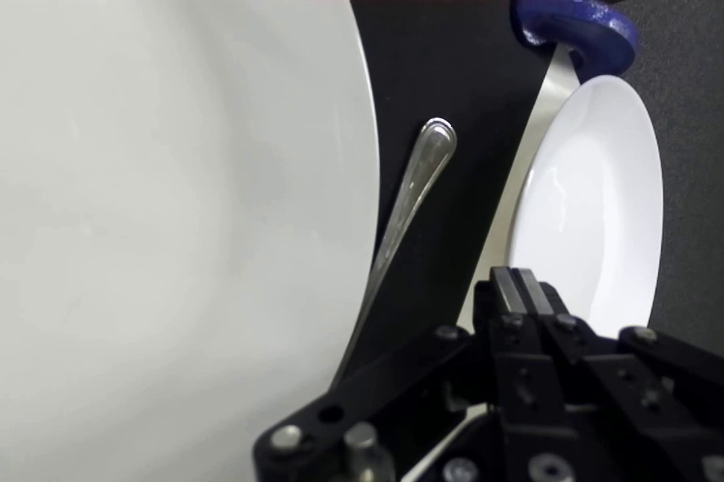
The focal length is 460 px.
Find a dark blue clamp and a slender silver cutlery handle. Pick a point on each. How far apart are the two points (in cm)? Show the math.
Dark blue clamp: pixel (584, 34), depth ≈ 21.4 cm
Slender silver cutlery handle: pixel (416, 184), depth ≈ 18.4 cm
Gap across the image ≈ 10.7 cm
Depth gap = 21.4 − 18.4 = 3.0 cm
Total distance = √(gap across the image² + depth gap²) = √(10.7² + 3.0²) = 11.1 cm
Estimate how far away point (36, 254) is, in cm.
10.8
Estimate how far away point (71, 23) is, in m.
0.106
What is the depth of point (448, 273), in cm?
20.4
